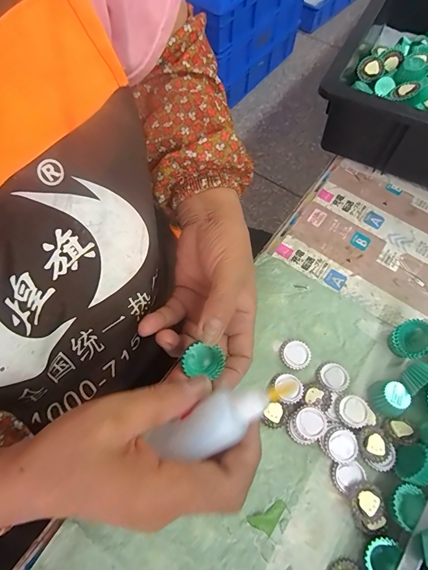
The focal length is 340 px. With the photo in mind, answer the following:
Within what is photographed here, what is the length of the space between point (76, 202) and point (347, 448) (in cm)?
28.6

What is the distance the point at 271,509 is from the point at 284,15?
196.7 cm

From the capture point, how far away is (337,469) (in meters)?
0.282

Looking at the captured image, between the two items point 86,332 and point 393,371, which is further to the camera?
point 393,371

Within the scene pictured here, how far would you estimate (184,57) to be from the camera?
32.0 cm

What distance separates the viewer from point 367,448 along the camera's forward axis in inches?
11.13

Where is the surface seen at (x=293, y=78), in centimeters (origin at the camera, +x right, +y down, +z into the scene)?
(39.9, -104.4, 169.9)

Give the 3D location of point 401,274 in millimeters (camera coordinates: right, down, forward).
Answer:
(203, -12, 365)

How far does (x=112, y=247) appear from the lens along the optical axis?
26.8cm

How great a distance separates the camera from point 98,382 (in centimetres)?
29.1

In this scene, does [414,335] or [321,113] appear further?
[321,113]

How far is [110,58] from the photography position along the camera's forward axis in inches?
8.35

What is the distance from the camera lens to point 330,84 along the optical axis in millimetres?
345

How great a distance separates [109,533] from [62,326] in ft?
0.545

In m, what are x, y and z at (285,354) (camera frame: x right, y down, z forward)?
(0.068, 0.067, 0.323)

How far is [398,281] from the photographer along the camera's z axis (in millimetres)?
361

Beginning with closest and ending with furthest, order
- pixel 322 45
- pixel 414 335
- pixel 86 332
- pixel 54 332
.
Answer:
pixel 54 332 → pixel 86 332 → pixel 414 335 → pixel 322 45

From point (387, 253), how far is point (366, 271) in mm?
35

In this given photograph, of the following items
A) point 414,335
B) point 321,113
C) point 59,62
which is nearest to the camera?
point 59,62

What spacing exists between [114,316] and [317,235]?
9.42 inches

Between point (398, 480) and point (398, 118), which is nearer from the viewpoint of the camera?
point (398, 480)

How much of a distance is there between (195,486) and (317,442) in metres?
0.160

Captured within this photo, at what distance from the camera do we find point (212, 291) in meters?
0.252
